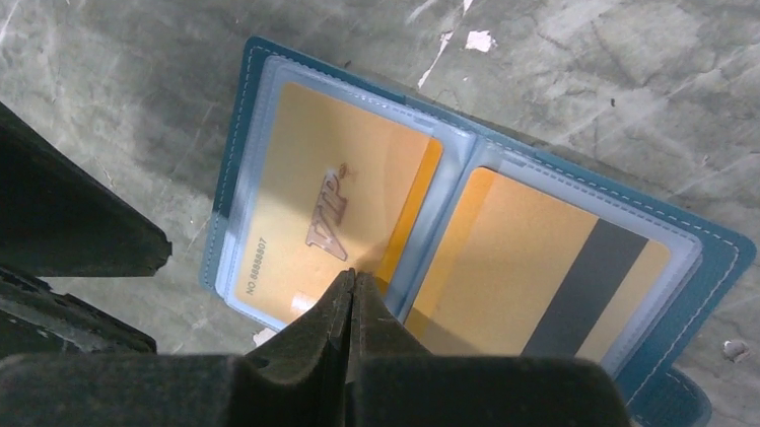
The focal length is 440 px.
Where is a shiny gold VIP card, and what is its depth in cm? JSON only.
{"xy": [350, 162], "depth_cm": 13.9}
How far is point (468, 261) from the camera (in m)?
0.131
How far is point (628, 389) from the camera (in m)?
0.126
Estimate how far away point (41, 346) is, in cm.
8.5
